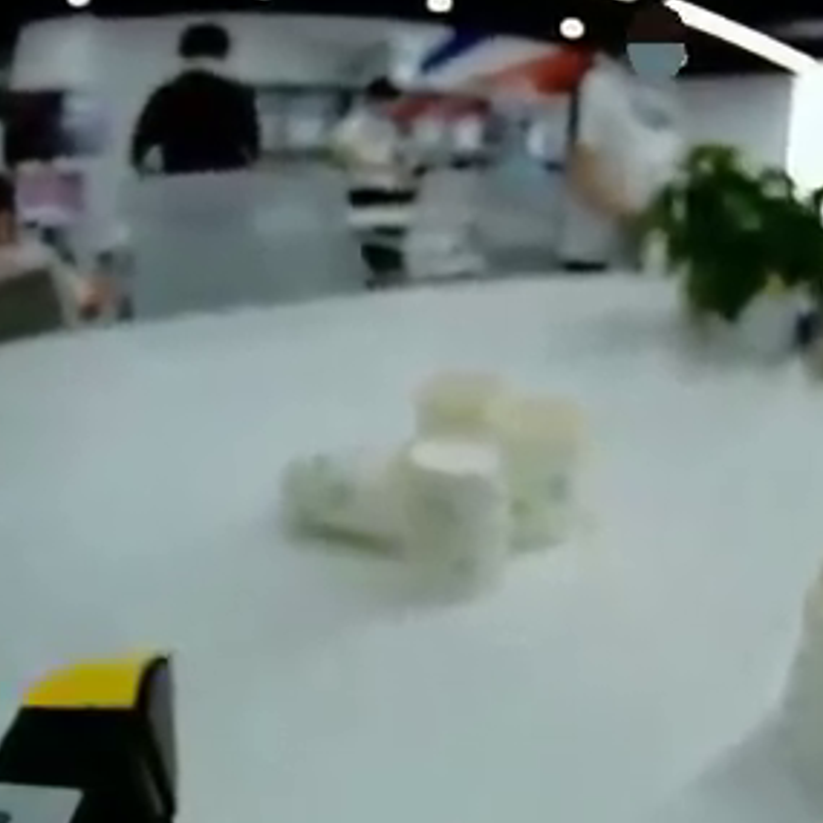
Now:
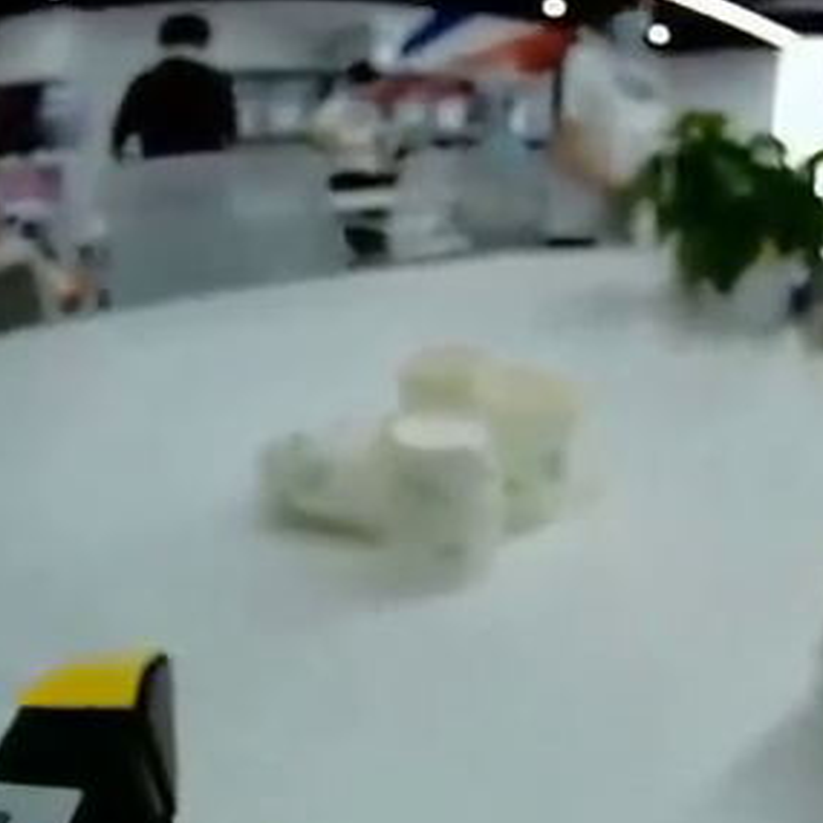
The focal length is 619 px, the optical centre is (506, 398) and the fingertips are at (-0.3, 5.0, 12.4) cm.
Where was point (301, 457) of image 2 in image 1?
[324, 478]
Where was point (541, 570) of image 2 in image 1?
[545, 586]
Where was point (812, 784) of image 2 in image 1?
[786, 796]
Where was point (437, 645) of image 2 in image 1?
[447, 652]
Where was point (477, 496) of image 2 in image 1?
[487, 517]
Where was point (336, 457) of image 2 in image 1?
[357, 478]
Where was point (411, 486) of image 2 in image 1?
[427, 505]
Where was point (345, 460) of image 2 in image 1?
[365, 481]
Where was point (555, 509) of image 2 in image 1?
[561, 530]
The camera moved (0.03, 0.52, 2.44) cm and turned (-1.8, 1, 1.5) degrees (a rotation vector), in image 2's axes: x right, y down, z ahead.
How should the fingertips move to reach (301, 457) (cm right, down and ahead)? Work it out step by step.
Match in image 1: (324, 478)
Lens distortion: small
Without the rotation = (324, 478) rotated by (1.8, -1, -1.5) degrees = (315, 464)
Shift in x = 315 - 301 = 14 px
Pixels from centre = 315 - 506 = -191 px
Depth = (focal length × move right - pixels from centre × move ahead) / shift = (619 × 0.03 - (-191) × 2.44) / 14 = (18.57 - (-466.04)) / 14 = 484.61 / 14 = 34.6 cm
Right of the camera ≈ -12.0 cm
Down from the camera ≈ 3.5 cm
From the fingertips = (right, down, depth) - fingertips = (-12.0, 3.5, 34.6) - (-0.3, 5.0, 12.4) = (-11.7, -1.5, 22.2) cm
Would the fingertips close on that exact spot? no
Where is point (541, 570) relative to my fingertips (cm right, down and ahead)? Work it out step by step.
Match in image 1: (545, 586)
Lens distortion: small
Without the rotation = (545, 586) rotated by (1.8, -1, -1.5) degrees = (538, 564)
Shift in y = 564 - 570 = -6 px, too small to triangulate
Depth ≈ 33.6 cm
Right of the camera ≈ 1.9 cm
Down from the camera ≈ 9.6 cm
From the fingertips = (right, down, depth) - fingertips = (1.9, 9.6, 33.6) - (-0.3, 5.0, 12.4) = (2.2, 4.6, 21.2) cm
Would the fingertips close on that exact spot? no
